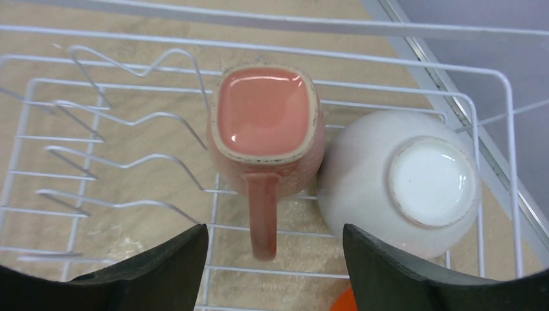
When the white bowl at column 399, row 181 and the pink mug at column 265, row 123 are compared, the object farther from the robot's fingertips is the white bowl.
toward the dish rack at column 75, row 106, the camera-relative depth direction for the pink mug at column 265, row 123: farther
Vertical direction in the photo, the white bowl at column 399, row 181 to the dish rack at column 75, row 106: up.
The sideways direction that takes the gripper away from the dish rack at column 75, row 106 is right.
